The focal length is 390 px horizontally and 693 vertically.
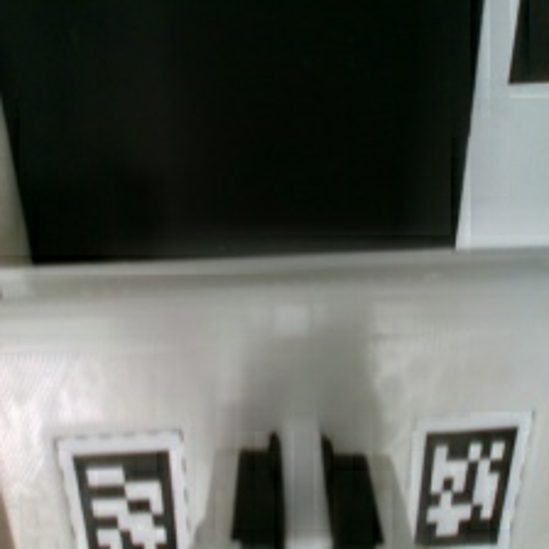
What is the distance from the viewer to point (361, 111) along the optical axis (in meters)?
0.127

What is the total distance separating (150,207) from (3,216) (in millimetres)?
48

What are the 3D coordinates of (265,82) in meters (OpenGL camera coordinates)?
(-0.004, 0.034, -0.124)

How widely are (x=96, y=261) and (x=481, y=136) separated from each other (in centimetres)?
13.5

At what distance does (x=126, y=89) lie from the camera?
0.123 m

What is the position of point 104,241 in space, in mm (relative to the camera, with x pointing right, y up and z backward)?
(-61, 6, -136)

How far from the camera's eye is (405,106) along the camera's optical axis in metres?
0.127

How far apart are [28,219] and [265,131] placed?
0.273 feet

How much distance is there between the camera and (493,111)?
128 mm

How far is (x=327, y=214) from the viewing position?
5.35 inches

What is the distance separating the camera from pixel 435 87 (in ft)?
0.412

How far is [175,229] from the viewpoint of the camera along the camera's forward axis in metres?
0.135

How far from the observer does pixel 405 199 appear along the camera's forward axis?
135 mm

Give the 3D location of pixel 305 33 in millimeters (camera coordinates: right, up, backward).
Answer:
(8, 41, -120)

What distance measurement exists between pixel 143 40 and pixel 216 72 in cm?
2.3

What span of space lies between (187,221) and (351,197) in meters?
0.057

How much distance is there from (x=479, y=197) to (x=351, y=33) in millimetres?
57

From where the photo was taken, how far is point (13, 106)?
0.402ft
